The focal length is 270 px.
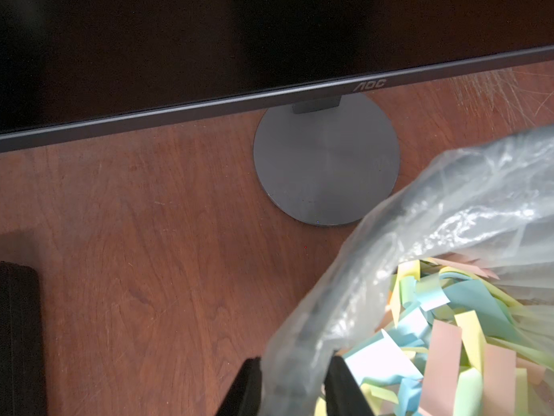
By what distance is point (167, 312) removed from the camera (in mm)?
318

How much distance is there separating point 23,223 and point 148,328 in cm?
19.8

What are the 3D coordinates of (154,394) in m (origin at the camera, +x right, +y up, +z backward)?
(-0.130, -0.187, -0.299)

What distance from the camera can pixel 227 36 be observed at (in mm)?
138

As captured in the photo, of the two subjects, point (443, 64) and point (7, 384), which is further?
point (7, 384)

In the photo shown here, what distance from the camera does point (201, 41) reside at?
0.138 meters

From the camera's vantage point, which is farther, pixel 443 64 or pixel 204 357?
pixel 204 357

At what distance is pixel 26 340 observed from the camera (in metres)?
0.299

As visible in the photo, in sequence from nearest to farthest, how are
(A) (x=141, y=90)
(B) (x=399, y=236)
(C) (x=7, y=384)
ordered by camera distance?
(B) (x=399, y=236) < (A) (x=141, y=90) < (C) (x=7, y=384)

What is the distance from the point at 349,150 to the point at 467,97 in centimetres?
20.1

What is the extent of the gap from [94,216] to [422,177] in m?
0.374

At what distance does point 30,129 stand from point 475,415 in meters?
0.325

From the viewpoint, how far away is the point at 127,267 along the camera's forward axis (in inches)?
13.06

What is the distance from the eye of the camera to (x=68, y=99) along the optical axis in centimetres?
15.7

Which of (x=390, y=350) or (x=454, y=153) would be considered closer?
(x=454, y=153)

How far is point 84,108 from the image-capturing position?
0.164 m

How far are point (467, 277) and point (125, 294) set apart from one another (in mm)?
347

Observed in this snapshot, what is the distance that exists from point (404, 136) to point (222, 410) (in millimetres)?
373

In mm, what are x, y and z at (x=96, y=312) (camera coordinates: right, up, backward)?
(-202, -111, -321)

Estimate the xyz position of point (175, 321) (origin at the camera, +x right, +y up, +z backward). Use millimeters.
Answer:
(-113, -121, -315)

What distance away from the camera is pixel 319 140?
350 millimetres

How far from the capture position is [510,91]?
37.1 centimetres

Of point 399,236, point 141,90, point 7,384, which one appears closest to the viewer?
point 399,236
